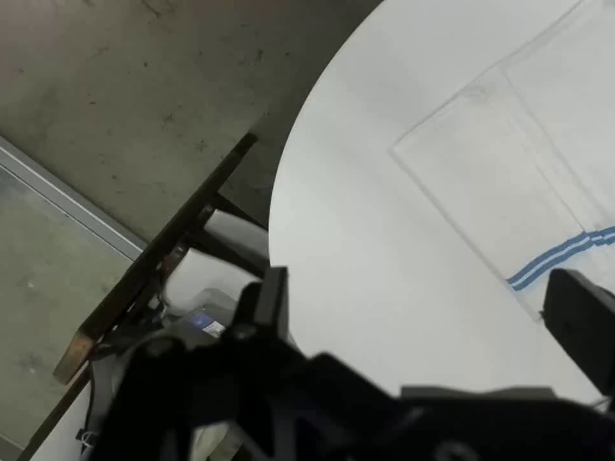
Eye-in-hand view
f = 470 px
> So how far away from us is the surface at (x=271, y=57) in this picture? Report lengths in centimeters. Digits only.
129.1
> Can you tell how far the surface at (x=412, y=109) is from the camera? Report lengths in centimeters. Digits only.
55.0
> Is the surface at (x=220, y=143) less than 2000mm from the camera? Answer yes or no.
Yes
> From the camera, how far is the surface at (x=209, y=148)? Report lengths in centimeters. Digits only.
147.5
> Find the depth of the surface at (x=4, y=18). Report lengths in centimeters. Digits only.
139.4
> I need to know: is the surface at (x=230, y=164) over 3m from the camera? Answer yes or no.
No
